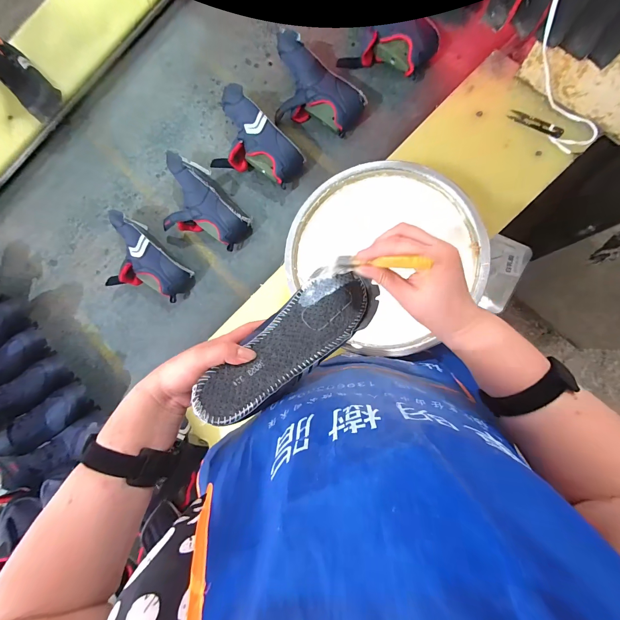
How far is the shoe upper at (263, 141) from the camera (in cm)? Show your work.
Edge pixels: (227, 85), (284, 187)
True size: about 27.0 cm
Size in pixels = sqrt((284 - 227)^2 + (187 - 85)^2) = 117 px
Focal length: about 290 px
Distance from the camera = focal length * true size / size in pixels = 290 * 27.0 / 117 = 66.9 cm
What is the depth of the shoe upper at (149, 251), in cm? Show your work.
Edge pixels: (108, 211), (190, 289)
True size: about 26.8 cm
Size in pixels = sqrt((190 - 108)^2 + (289 - 211)^2) = 113 px
Distance from the camera = focal length * true size / size in pixels = 290 * 26.8 / 113 = 68.8 cm
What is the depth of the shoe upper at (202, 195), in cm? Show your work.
Edge pixels: (167, 151), (232, 251)
True size: about 27.8 cm
Size in pixels = sqrt((232 - 167)^2 + (251 - 151)^2) = 119 px
Distance from the camera = focal length * true size / size in pixels = 290 * 27.8 / 119 = 67.7 cm
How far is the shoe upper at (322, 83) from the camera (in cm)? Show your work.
Edge pixels: (295, 31), (295, 122)
True size: about 21.1 cm
Size in pixels = 122 - 31 = 91 px
Distance from the camera = focal length * true size / size in pixels = 290 * 21.1 / 91 = 67.2 cm
